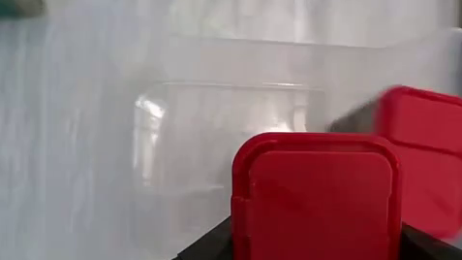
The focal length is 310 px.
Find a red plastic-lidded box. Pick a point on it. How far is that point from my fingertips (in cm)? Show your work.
Where the fingertips would meet: pixel (309, 229), depth ≈ 10.9 cm
Red plastic-lidded box: pixel (315, 204), depth ≈ 8.2 cm
Ahead = object depth − fingertip depth = 8.2 − 10.9 = -2.7 cm
Right of the fingertips ≈ -0.1 cm
Down from the fingertips ≈ -1.1 cm
Total distance = √(ahead² + right² + down²) = √((-2.7)² + (-0.1)² + (-1.1)²) = 2.9 cm
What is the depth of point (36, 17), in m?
0.20
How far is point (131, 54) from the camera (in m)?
0.21
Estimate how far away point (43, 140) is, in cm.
20.1
